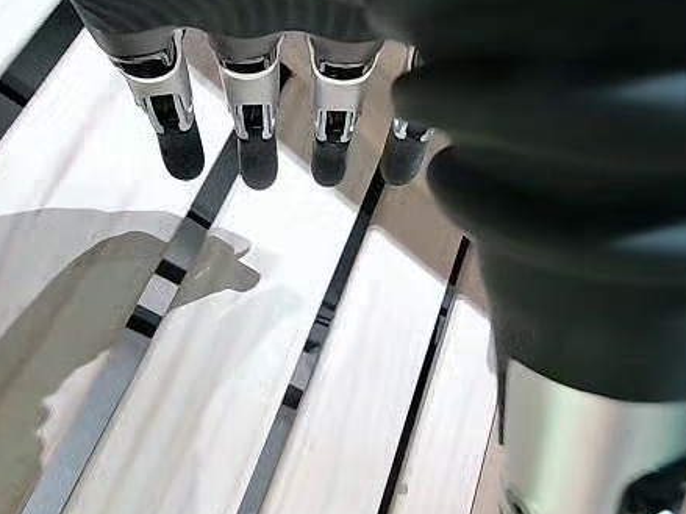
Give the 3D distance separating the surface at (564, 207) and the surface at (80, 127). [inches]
7.2 inches.
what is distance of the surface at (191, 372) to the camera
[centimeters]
20.5 centimeters.
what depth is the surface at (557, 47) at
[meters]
0.056 meters.
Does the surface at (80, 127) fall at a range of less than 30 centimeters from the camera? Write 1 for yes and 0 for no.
1
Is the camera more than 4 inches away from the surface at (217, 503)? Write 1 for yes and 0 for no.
1
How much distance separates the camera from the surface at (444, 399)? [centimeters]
29.7 centimeters.
